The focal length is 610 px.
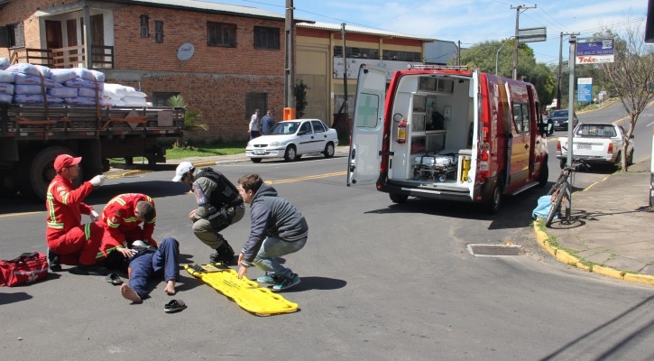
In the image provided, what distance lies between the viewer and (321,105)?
38.0 metres

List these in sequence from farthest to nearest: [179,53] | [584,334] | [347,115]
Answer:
[347,115] > [179,53] > [584,334]

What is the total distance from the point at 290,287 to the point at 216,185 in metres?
1.56

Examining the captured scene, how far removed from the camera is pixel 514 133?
11867 mm

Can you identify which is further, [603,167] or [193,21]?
[193,21]

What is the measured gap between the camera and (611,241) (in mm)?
8648

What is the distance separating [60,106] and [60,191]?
19.3ft

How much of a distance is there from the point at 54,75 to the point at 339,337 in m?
9.19

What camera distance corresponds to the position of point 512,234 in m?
9.89

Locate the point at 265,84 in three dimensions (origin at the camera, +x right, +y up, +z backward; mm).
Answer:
(-3073, 4812, -30578)

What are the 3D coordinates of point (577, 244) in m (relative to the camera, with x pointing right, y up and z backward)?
(3.53, -0.89, -8.59)

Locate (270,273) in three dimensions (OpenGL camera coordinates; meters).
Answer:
(-0.60, -0.97, -6.42)

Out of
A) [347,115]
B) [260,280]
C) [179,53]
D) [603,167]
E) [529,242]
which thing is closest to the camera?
[260,280]

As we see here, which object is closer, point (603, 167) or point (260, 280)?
point (260, 280)

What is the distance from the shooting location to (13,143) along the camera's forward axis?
1134 centimetres

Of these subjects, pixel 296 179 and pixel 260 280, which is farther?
pixel 296 179

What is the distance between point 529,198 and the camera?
1370 cm

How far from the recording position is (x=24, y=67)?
1135cm

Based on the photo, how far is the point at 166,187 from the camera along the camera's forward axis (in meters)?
14.4

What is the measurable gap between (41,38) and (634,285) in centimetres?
2726

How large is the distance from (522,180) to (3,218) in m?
9.89

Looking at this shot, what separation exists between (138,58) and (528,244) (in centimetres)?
2074

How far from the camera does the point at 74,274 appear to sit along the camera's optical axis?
22.5ft
